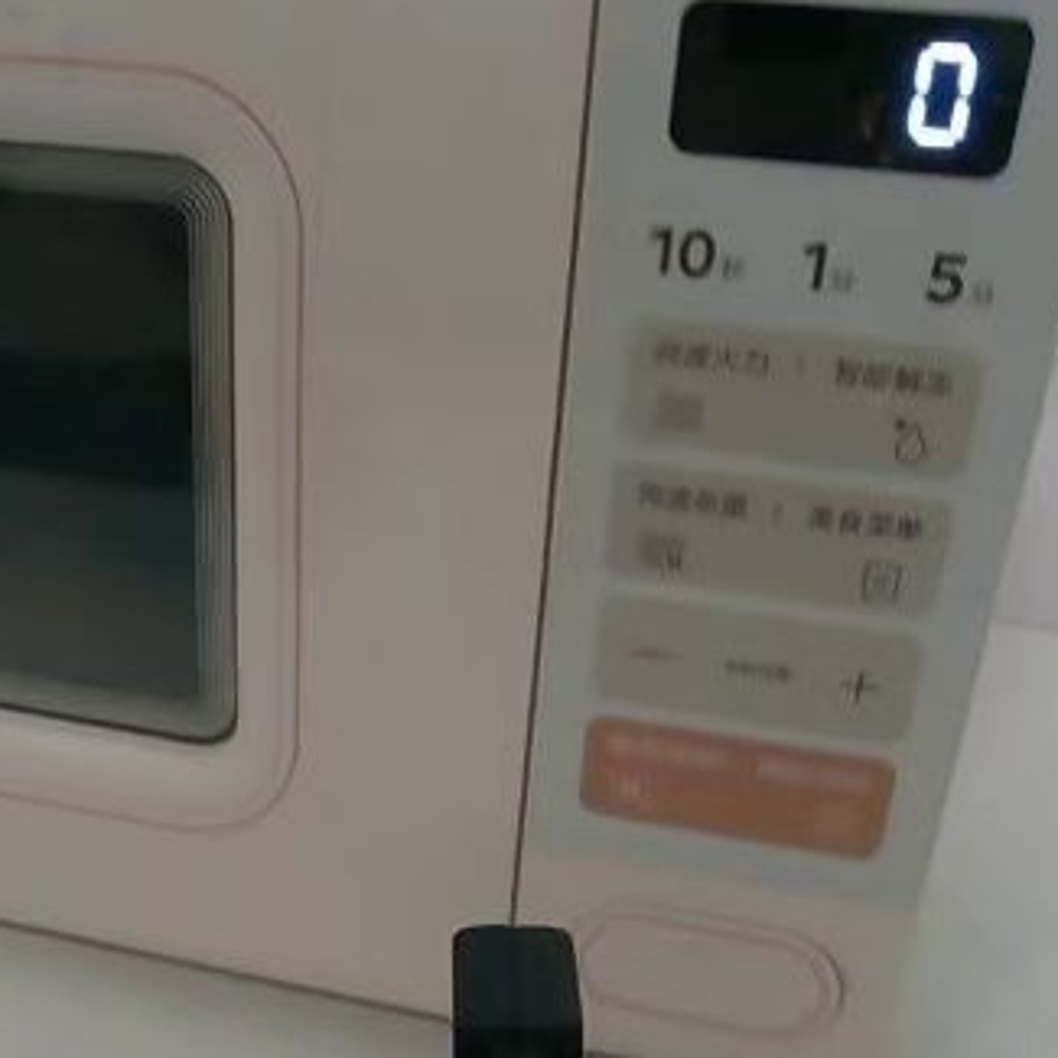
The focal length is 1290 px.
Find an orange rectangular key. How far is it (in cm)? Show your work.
Pixel: (740, 795)
Opposite edges: (585, 763), (887, 812)
Size in the image = √((887 - 585)² + (812 - 763)²) = 306 px
Real size ≈ 5.9 cm
Distance from the camera = focal length × real size / size in the image = 1290 × 5.9 / 306 = 24.9 cm
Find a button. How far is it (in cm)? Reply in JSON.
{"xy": [711, 971], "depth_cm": 26.9}
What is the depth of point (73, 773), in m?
0.291
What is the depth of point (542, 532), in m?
0.241
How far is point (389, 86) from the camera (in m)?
0.218
